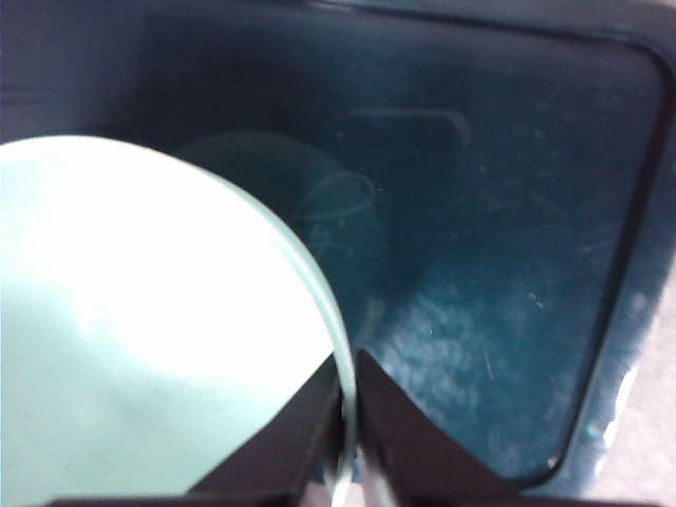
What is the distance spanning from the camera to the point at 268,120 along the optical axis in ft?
0.471

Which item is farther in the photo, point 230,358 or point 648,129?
point 230,358

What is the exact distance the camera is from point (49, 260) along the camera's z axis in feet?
0.449

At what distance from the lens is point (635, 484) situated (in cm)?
16.0

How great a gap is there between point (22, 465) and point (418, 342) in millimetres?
121

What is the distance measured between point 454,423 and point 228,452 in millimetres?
73

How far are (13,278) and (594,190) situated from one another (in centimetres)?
16.5

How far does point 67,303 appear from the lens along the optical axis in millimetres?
146

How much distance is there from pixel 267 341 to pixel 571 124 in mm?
108

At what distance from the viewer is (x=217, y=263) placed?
144 mm

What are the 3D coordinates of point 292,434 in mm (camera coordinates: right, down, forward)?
(-9, 31, 82)

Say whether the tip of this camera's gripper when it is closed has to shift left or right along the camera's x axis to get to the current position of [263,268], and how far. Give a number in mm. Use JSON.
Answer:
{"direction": "left", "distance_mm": 25}

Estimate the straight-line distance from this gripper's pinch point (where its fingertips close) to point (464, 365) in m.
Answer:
0.049

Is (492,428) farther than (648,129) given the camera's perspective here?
Yes

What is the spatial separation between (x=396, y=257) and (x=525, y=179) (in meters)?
0.044

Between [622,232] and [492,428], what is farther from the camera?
[492,428]

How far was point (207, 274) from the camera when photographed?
0.146 m

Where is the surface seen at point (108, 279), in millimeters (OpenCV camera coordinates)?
(-73, 8, 147)

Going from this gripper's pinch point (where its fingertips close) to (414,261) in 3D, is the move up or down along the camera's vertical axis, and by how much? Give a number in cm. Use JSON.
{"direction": "up", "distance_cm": 2.7}

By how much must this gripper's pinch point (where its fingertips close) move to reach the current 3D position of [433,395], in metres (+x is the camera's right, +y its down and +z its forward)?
(0.028, 0.018, 0.035)

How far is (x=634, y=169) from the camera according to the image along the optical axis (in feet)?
0.438

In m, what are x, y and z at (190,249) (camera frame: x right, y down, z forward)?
(-0.047, -0.001, 0.143)

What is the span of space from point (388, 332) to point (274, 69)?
0.088 metres

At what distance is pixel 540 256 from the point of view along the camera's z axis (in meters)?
0.143

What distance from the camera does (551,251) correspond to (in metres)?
0.142
